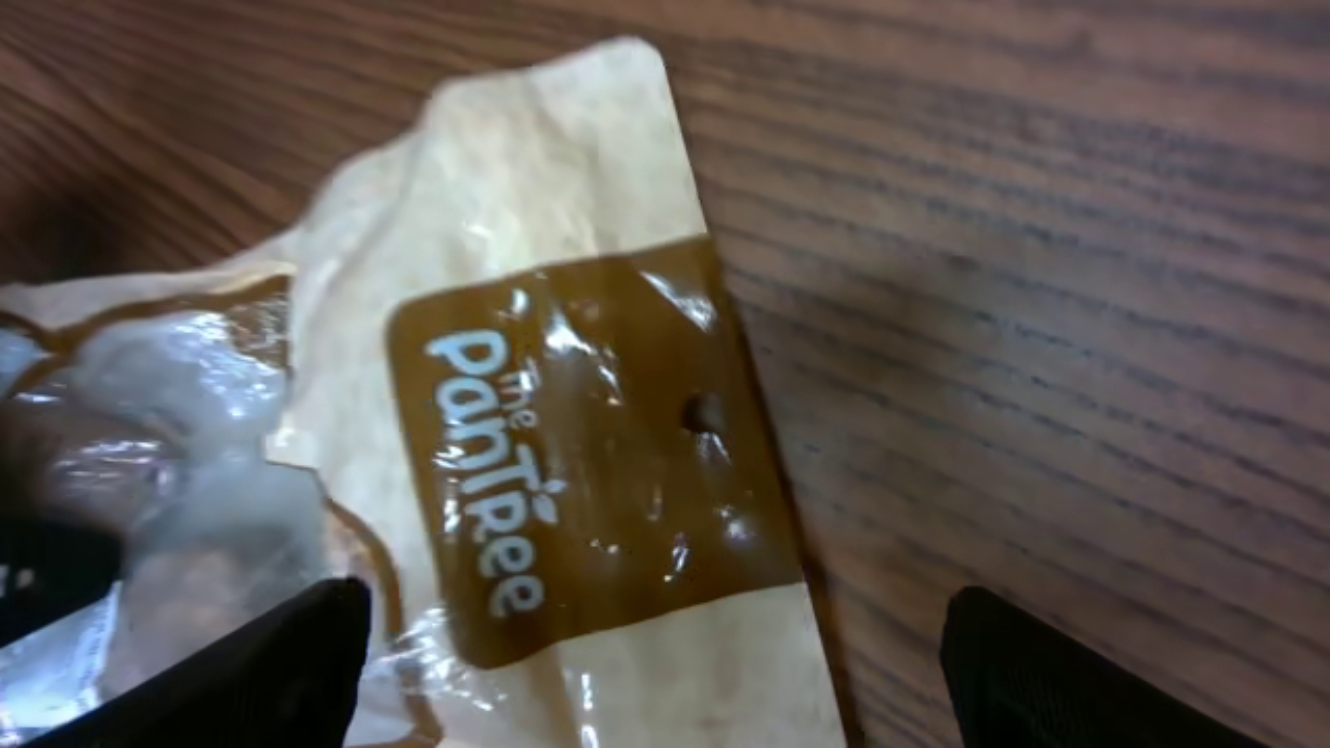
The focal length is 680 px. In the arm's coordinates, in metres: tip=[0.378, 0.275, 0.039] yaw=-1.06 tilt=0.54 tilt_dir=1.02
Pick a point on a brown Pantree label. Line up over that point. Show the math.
Brown Pantree label: pixel (593, 447)
Where the gripper would land: (711, 559)
Gap right in the picture: about -0.022 m
Gap up in the picture: about 0.022 m
Picture right, in the arm's axes = (cos(yaw), sin(yaw)) = (cos(-1.06), sin(-1.06)) = (0.489, -0.872)
Picture up, in the arm's axes = (-sin(yaw), cos(yaw)) = (0.872, 0.489)
Move = gap right * picture right + gap up * picture up = -0.022 * (0.489, -0.872) + 0.022 * (0.872, 0.489) = (0.008, 0.030) m
Target = tip + move = (0.378, 0.275) + (0.008, 0.030) = (0.386, 0.305) m
Distance to move = sqrt(0.008^2 + 0.030^2) = 0.031 m
Already lined up (within 0.02 m)? 0.031 >= 0.02, so no
